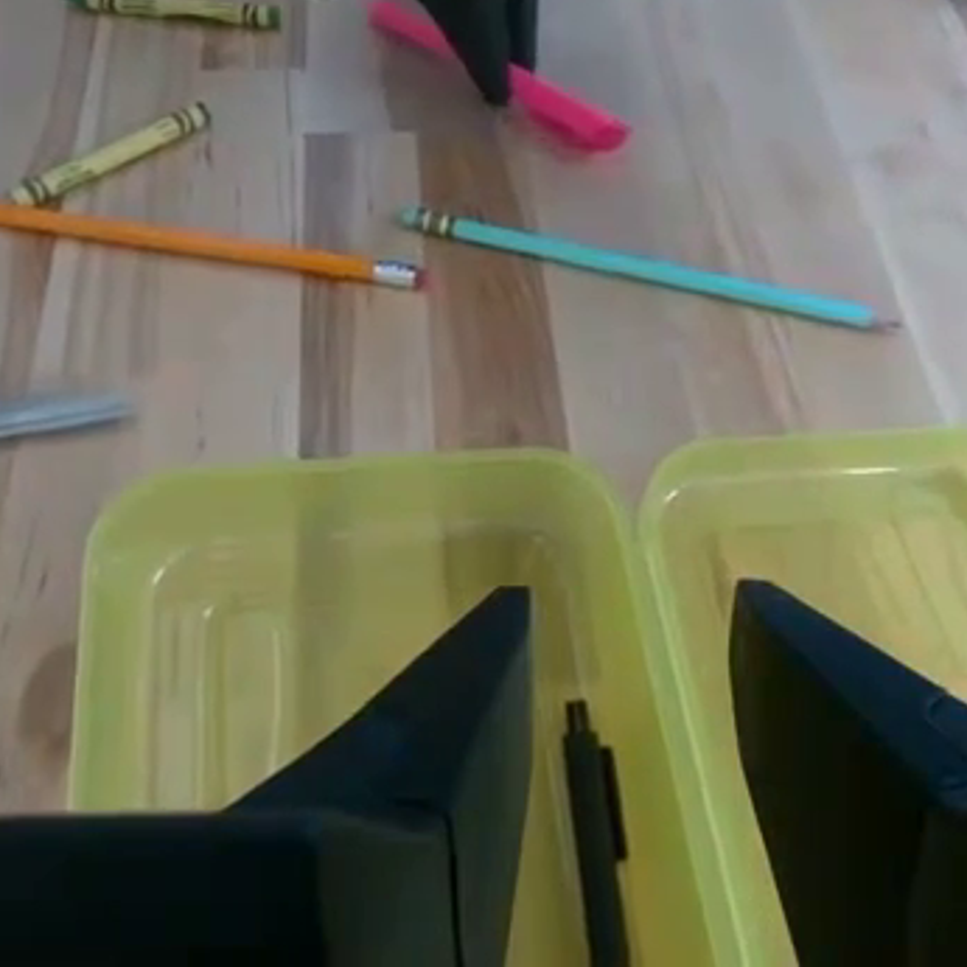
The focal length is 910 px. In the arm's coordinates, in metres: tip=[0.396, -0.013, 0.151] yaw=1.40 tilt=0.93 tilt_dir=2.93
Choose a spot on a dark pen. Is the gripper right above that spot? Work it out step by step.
Dark pen: pixel (592, 797)
Going straight down, the gripper lands at: (549, 845)
Error right in the picture ≈ 0.011 m
Error up in the picture ≈ 0.012 m
Picture right, in the arm's axes = (cos(yaw), sin(yaw)) = (cos(1.40), sin(1.40)) = (0.170, 0.985)
Picture up, in the arm's axes = (-sin(yaw), cos(yaw)) = (-0.985, 0.170)
Move = error right × picture right + error up × picture up = 0.011 × (0.170, 0.985) + 0.012 × (-0.985, 0.170) = (-0.010, 0.013) m
Target = tip + move = (0.396, -0.013) + (-0.010, 0.013) = (0.386, 0.000) m
Distance to move = √((-0.010)² + 0.013²) = 0.016 m
Lined up (within 0.02 m)? 0.016 < 0.02, so yes
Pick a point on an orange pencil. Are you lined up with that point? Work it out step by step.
Orange pencil: pixel (175, 239)
Going straight down, the gripper lands at: (549, 845)
Error right in the picture ≈ -0.135 m
Error up in the picture ≈ 0.198 m
Picture right, in the arm's axes = (cos(yaw), sin(yaw)) = (cos(1.40), sin(1.40)) = (0.170, 0.985)
Picture up, in the arm's axes = (-sin(yaw), cos(yaw)) = (-0.985, 0.170)
Move = error right × picture right + error up × picture up = -0.135 × (0.170, 0.985) + 0.198 × (-0.985, 0.170) = (-0.218, -0.099) m
Target = tip + move = (0.396, -0.013) + (-0.218, -0.099) = (0.178, -0.112) m
Distance to move = √((-0.218)² + (-0.099)²) = 0.239 m
Lined up (within 0.02 m)? 0.239 ≥ 0.02, so no
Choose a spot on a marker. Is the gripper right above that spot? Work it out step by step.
Marker: pixel (539, 96)
Going straight down, the gripper lands at: (549, 845)
Error right in the picture ≈ -0.004 m
Error up in the picture ≈ 0.282 m
Picture right, in the arm's axes = (cos(yaw), sin(yaw)) = (cos(1.40), sin(1.40)) = (0.170, 0.985)
Picture up, in the arm's axes = (-sin(yaw), cos(yaw)) = (-0.985, 0.170)
Move = error right × picture right + error up × picture up = -0.004 × (0.170, 0.985) + 0.282 × (-0.985, 0.170) = (-0.278, 0.044) m
Target = tip + move = (0.396, -0.013) + (-0.278, 0.044) = (0.118, 0.031) m
Distance to move = √((-0.278)² + 0.044²) = 0.281 m
Lined up (within 0.02 m)? 0.281 ≥ 0.02, so no
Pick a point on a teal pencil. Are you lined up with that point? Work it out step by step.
Teal pencil: pixel (651, 270)
Going straight down, the gripper lands at: (549, 845)
Error right in the picture ≈ 0.038 m
Error up in the picture ≈ 0.198 m
Picture right, in the arm's axes = (cos(yaw), sin(yaw)) = (cos(1.40), sin(1.40)) = (0.170, 0.985)
Picture up, in the arm's axes = (-sin(yaw), cos(yaw)) = (-0.985, 0.170)
Move = error right × picture right + error up × picture up = 0.038 × (0.170, 0.985) + 0.198 × (-0.985, 0.170) = (-0.189, 0.071) m
Target = tip + move = (0.396, -0.013) + (-0.189, 0.071) = (0.207, 0.058) m
Distance to move = √((-0.189)² + 0.071²) = 0.202 m
Lined up (within 0.02 m)? 0.202 ≥ 0.02, so no
